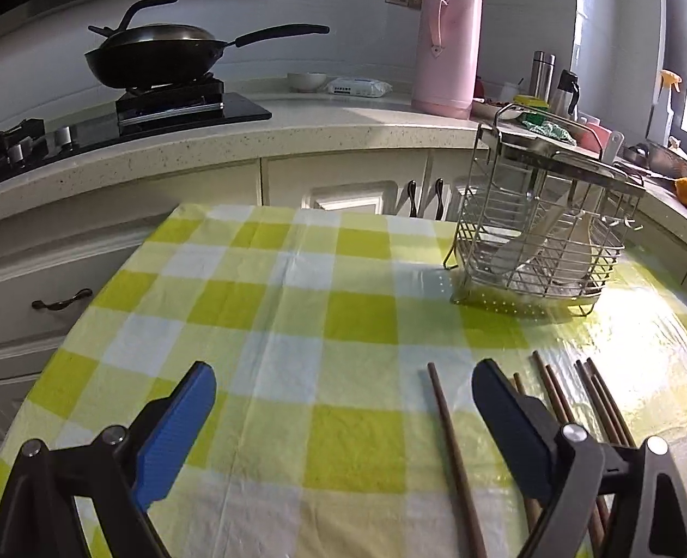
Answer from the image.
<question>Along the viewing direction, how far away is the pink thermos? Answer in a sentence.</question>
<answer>It's roughly 511 mm from the lens.</answer>
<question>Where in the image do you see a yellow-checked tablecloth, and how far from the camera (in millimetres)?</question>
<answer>[291, 328], 255 mm</answer>
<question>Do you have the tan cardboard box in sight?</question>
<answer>nope</answer>
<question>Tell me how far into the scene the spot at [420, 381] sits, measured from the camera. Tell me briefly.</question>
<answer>Close to 221 mm.</answer>
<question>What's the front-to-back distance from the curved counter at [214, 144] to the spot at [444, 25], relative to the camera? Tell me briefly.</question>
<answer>112 mm.</answer>
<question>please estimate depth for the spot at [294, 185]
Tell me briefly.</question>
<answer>491 mm.</answer>
